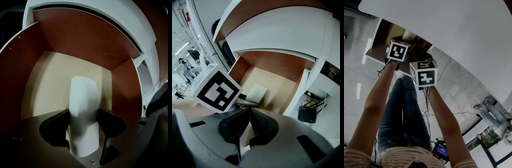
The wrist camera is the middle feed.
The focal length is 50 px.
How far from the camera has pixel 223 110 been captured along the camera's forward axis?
0.073m

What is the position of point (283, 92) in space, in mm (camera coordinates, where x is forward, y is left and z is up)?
(187, -113, -33)

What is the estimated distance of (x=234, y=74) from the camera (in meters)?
0.262

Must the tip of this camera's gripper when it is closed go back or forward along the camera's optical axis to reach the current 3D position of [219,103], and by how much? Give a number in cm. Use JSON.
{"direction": "back", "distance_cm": 3.8}

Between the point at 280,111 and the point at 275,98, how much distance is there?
0.179 feet

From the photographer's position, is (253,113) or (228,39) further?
(228,39)

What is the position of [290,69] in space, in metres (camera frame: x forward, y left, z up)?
(0.135, -0.104, 0.043)

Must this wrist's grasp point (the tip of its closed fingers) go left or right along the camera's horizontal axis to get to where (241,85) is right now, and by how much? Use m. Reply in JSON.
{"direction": "left", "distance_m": 0.077}

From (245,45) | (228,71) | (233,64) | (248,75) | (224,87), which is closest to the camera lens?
(224,87)

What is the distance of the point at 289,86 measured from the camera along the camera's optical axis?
183 mm

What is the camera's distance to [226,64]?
1.477ft

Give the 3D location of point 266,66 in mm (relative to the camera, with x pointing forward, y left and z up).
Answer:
(206, -45, 76)

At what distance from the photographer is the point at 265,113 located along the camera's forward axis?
81 millimetres

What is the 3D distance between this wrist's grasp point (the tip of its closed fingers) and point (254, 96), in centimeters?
9.3

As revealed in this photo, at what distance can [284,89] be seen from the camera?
0.189 m

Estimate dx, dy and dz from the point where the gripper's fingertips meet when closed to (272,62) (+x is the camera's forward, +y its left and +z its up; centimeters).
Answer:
(5.0, -7.5, 12.2)

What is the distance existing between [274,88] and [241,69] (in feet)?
0.685

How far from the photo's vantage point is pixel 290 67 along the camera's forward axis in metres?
0.126

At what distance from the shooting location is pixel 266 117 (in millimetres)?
68

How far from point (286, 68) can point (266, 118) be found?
14.8 cm

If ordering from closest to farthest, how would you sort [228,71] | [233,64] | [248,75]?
1. [233,64]
2. [248,75]
3. [228,71]

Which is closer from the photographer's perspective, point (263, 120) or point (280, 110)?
point (263, 120)

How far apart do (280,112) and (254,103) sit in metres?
0.107

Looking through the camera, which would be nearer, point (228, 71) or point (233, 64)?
point (233, 64)

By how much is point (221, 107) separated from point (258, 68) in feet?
0.850

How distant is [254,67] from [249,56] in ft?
0.347

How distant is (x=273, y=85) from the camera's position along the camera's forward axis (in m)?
0.215
